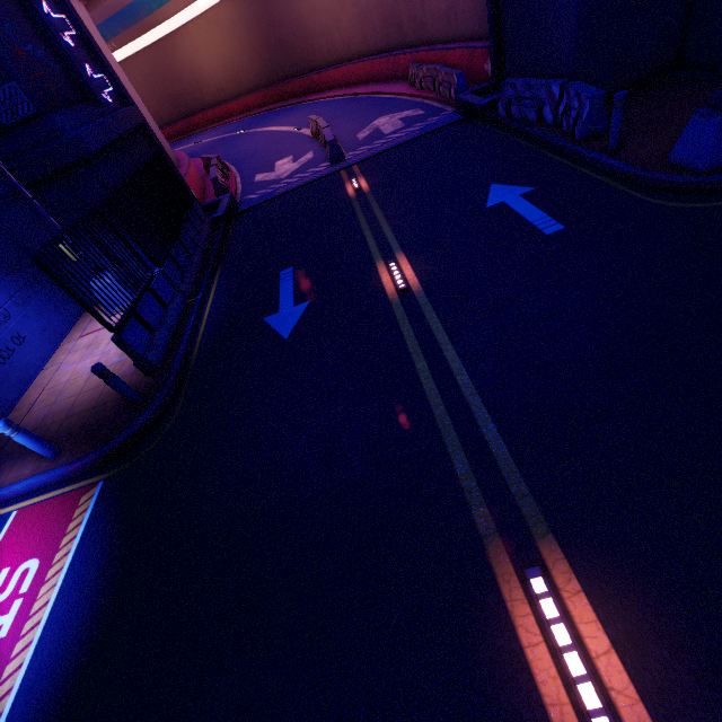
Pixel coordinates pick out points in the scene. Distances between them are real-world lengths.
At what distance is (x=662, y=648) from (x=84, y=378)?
10691 mm

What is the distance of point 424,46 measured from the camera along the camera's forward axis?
1880 centimetres

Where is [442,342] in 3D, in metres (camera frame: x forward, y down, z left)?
(5.80, -0.30, -1.31)

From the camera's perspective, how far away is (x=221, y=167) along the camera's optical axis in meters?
18.4

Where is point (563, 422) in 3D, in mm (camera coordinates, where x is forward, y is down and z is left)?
(4270, 727, -2395)

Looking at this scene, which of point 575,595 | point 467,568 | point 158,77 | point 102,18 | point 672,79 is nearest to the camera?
point 575,595

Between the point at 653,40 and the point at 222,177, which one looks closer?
the point at 653,40

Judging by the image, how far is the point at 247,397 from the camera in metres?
6.43

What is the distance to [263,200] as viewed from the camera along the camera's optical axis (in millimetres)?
14055

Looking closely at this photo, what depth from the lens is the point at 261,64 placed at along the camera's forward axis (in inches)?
1271

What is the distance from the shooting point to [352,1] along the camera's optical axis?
2228 centimetres

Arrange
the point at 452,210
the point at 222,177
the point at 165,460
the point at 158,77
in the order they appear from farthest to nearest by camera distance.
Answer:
the point at 158,77 > the point at 222,177 > the point at 452,210 > the point at 165,460

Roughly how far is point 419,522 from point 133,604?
3.68 m

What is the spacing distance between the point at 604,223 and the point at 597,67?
246 inches

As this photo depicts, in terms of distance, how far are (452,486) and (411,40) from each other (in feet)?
81.0

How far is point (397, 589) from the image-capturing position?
3.65 metres

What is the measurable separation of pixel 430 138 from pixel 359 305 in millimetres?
9220

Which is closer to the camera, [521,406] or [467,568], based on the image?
[467,568]

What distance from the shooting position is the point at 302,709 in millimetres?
3246

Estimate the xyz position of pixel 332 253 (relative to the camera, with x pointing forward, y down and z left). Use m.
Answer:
(9.22, -2.75, 0.73)

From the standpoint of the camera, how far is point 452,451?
4.46 metres

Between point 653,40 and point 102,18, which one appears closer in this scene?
point 653,40

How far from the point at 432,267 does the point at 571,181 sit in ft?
12.4
